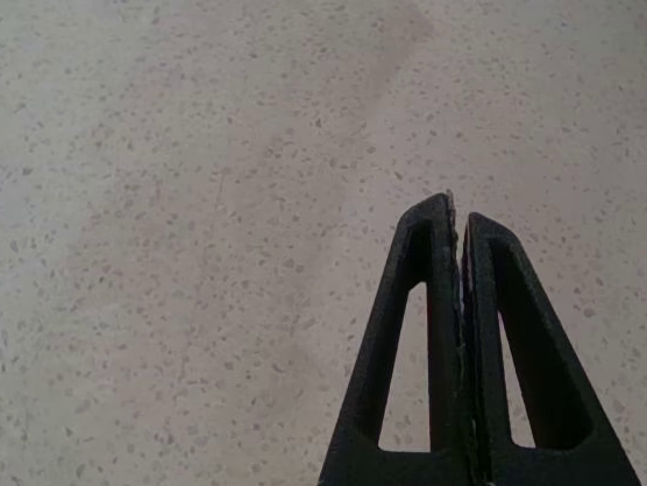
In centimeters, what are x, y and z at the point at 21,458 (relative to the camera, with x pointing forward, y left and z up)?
(27.1, 10.6, -7.6)

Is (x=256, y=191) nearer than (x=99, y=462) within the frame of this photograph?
No

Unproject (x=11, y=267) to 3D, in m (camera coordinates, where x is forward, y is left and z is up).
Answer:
(0.305, 0.122, -0.010)

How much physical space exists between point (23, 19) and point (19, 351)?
17.1cm

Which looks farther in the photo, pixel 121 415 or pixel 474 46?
pixel 474 46

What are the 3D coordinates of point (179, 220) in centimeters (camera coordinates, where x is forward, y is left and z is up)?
(31.3, 5.8, 0.9)

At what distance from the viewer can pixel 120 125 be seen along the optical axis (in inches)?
13.30

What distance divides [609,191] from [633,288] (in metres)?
0.045

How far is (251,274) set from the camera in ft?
0.987

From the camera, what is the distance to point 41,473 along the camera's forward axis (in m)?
0.269

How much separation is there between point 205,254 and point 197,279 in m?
0.011

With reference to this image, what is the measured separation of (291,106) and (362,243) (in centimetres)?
7.6

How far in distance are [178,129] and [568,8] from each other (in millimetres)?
197

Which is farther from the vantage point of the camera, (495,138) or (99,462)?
(495,138)

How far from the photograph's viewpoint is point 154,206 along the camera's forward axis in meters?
0.317

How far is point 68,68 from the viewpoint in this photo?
35.5 centimetres

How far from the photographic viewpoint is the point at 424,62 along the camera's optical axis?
0.352m

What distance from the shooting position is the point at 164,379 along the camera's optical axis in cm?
28.2

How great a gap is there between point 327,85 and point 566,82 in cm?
11.0

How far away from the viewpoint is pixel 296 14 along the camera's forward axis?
1.216 feet

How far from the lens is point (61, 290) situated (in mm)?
300
